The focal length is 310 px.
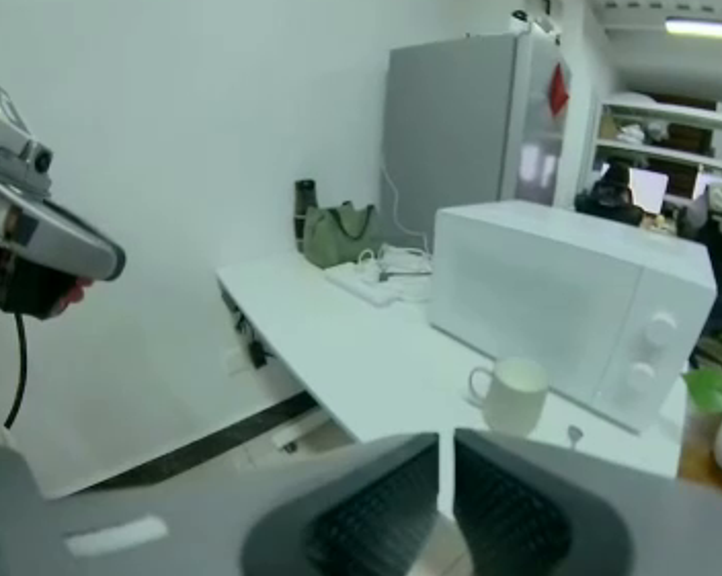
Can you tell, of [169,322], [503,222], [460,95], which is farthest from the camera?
[169,322]

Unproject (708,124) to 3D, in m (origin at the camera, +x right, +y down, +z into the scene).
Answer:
(3.079, -1.582, 1.479)

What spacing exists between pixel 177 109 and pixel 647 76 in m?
4.60

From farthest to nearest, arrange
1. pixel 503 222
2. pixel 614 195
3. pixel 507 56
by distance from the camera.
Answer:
pixel 614 195
pixel 507 56
pixel 503 222

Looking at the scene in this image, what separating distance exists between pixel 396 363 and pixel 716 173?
3.36 meters

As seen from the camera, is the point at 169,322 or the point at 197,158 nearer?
the point at 197,158

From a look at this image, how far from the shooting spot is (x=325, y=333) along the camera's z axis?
2.125ft

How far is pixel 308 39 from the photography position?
2.888ft

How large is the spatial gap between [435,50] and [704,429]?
122.8 centimetres

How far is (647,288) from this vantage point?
0.889 feet

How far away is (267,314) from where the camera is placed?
0.73 meters

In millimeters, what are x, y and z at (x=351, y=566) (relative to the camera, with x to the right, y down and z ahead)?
(-7, 75, 69)

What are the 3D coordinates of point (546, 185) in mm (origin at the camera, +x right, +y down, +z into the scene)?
(671, -390, 969)

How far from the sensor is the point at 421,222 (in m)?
1.09

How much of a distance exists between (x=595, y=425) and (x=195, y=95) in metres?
1.21

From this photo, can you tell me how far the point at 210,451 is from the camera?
116.2cm

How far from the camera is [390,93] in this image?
1038 millimetres

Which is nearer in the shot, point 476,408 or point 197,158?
point 476,408

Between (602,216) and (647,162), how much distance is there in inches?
76.16

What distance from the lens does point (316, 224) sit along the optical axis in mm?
951

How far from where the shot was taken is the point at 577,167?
2.33m

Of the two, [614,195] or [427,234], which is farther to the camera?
[614,195]

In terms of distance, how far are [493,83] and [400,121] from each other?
379 mm
